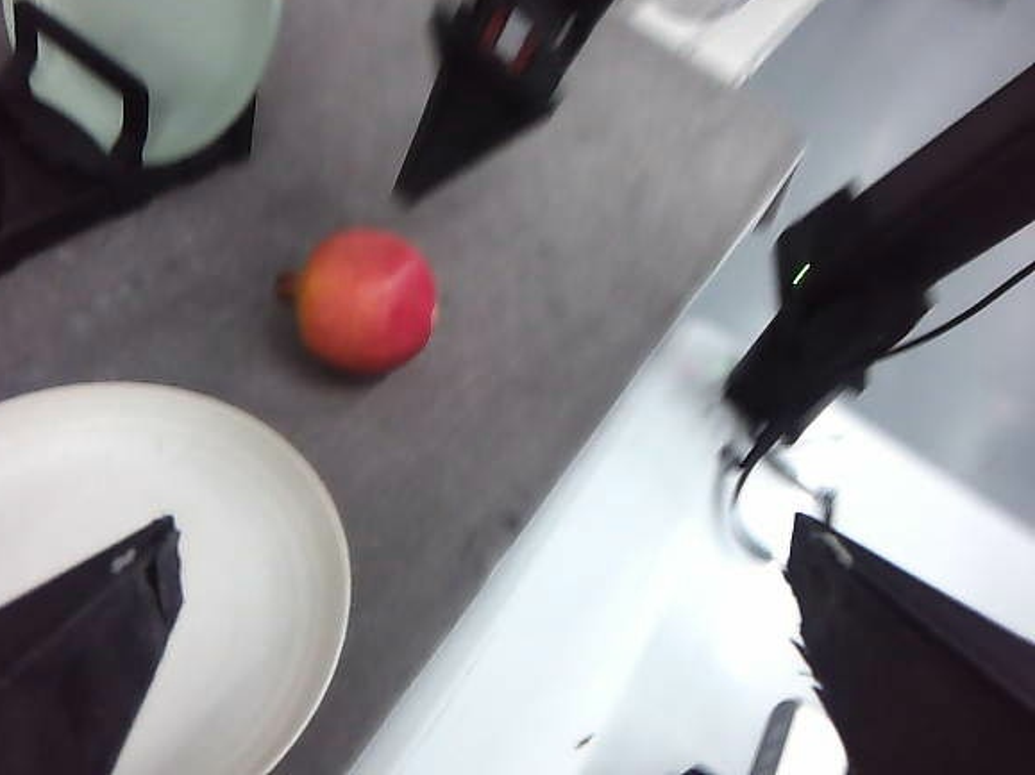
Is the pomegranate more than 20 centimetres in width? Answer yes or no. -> no
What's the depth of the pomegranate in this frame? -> 42.8 centimetres
